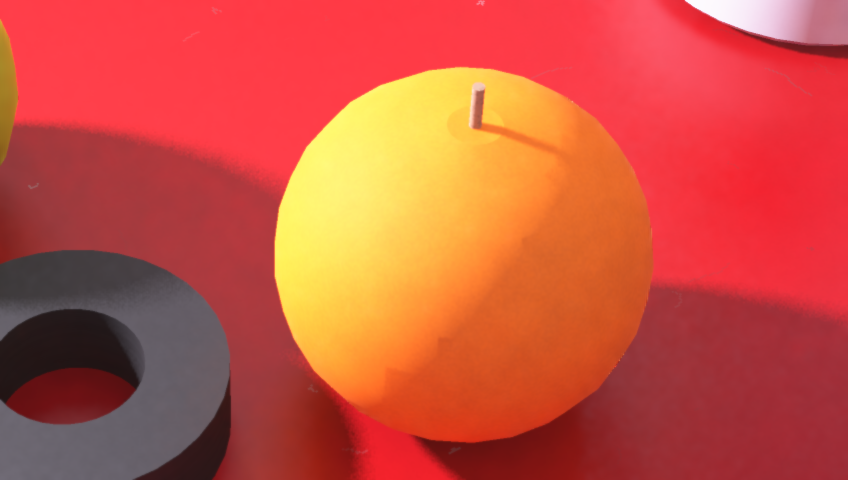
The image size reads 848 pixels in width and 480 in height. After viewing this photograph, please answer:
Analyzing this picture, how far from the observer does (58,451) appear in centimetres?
43.2

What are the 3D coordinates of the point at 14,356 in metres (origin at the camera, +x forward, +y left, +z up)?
(0.460, 0.087, -0.025)

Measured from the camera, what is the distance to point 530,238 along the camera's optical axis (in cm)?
41.6

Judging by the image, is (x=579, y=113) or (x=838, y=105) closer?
(x=579, y=113)

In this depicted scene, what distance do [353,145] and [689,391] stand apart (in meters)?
0.101

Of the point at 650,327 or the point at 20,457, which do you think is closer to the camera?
the point at 20,457

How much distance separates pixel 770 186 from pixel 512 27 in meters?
0.083

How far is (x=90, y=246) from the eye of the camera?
499 millimetres

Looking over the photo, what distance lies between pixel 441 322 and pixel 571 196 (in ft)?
0.118

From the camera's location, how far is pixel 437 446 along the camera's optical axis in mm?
462

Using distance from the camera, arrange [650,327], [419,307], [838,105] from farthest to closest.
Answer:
[838,105], [650,327], [419,307]

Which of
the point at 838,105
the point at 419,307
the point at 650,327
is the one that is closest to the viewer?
the point at 419,307

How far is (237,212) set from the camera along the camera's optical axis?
509 millimetres

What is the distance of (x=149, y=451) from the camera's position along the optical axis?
0.433m

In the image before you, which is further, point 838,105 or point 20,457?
point 838,105

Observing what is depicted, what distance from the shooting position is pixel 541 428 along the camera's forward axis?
46.7 centimetres

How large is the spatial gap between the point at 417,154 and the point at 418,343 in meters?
0.037

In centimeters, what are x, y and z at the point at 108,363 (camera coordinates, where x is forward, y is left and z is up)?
(47.0, 6.9, -2.7)

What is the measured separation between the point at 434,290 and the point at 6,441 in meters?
0.093

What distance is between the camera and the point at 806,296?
1.638 ft

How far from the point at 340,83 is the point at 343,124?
0.106 m

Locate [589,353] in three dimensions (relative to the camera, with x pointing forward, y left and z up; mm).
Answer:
(428, -33, -23)

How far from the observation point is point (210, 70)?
0.544 metres
